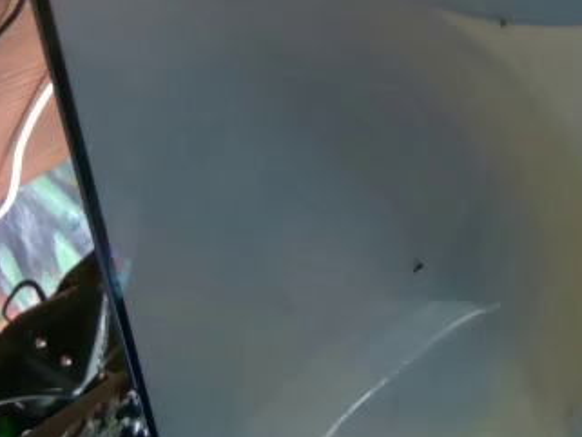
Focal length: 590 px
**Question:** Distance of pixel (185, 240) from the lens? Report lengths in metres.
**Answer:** 0.08m

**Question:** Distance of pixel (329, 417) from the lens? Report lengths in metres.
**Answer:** 0.09m

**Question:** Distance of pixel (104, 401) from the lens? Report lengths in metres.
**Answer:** 0.09m

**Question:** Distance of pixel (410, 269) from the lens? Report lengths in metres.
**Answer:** 0.07m

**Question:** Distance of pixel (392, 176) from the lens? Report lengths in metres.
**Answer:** 0.07m

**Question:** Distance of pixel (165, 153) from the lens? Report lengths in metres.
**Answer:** 0.07m

